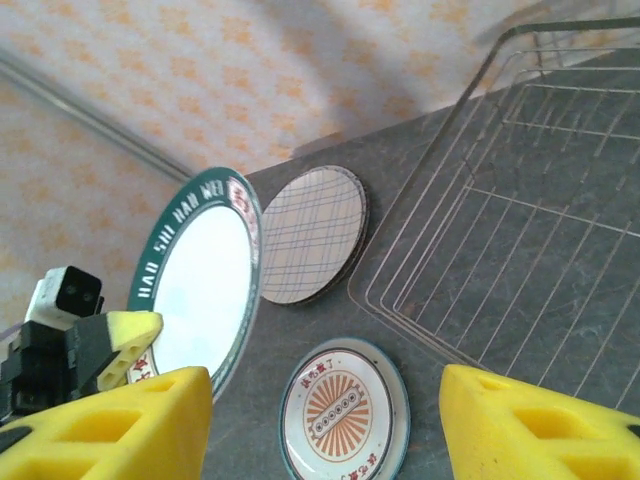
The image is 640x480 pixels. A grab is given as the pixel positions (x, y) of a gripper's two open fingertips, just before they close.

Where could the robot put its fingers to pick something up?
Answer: [[388, 201], [407, 225]]

